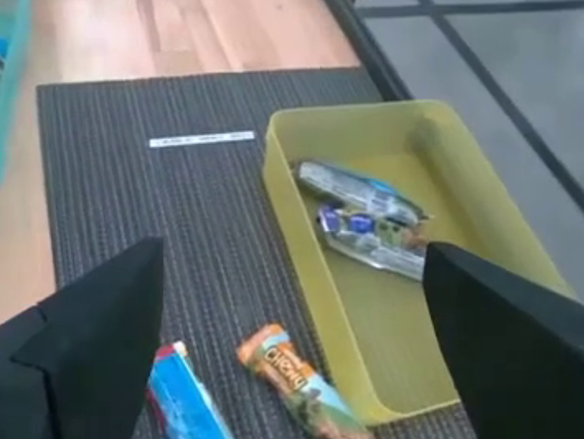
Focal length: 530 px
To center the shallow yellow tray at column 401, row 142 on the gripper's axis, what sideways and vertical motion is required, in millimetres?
right: 146, down: 94
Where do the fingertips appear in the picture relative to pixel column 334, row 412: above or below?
above
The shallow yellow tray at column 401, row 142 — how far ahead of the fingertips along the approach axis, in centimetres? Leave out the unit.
41.1
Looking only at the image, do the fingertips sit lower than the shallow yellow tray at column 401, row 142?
yes
